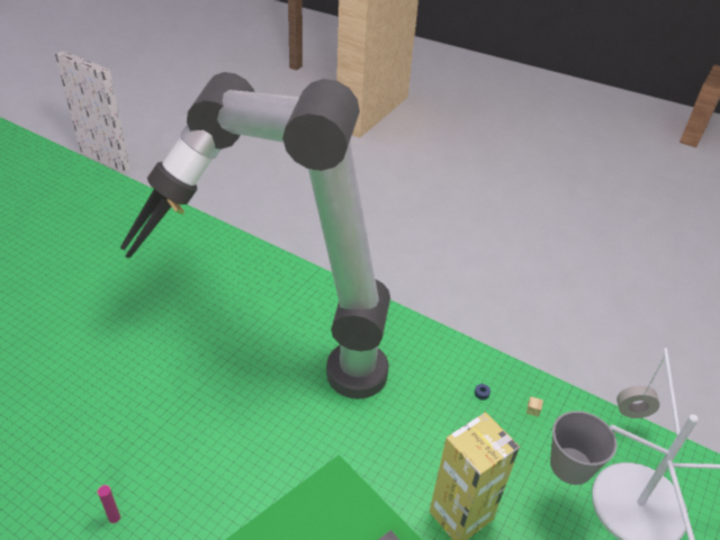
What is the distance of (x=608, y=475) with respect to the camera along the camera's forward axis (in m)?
1.14

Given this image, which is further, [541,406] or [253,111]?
[541,406]

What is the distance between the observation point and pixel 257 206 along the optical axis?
8.835 feet

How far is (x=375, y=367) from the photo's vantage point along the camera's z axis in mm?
1254

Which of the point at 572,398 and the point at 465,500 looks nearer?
the point at 465,500

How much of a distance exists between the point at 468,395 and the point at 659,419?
1.07 meters

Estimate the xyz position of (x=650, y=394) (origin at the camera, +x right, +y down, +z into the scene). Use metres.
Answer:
(0.472, 0.202, 1.147)

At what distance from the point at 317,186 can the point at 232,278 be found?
53.7cm

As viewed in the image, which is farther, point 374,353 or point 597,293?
point 597,293

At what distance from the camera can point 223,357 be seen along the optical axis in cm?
130.1

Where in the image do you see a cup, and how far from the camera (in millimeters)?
[582,446], 1051 millimeters

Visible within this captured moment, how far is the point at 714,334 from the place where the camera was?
7.601 feet

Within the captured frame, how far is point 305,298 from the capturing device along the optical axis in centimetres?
142.0

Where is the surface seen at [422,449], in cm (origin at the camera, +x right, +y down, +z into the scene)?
(10.4, 29.9, 117.8)

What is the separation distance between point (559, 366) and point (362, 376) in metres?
1.14

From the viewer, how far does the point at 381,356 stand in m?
1.27

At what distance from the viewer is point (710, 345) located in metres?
2.28

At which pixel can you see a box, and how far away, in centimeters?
(473,477), 93.9 centimeters

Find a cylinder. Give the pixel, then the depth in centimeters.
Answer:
(109,504), 102.3 centimeters

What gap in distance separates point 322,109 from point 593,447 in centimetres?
62.1
